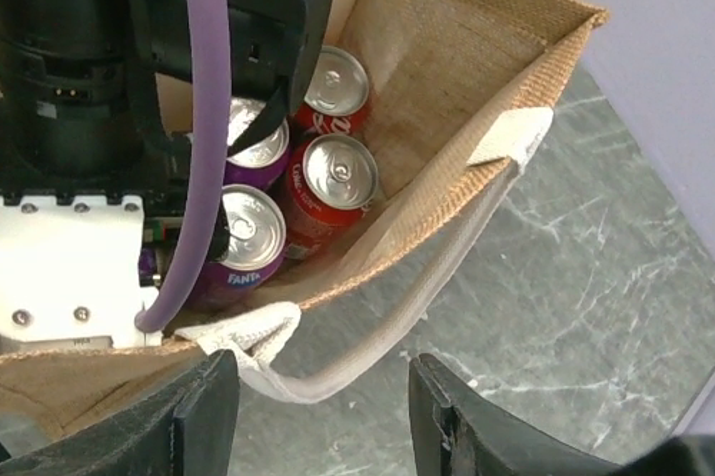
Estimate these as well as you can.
fingertip-to-white strap handle lateral offset (millimetres; positive means right): -28
the bag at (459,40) L/R of the jaws: right
Euclidean distance to the purple can at (259,165) from fingertips (millimetres): 232
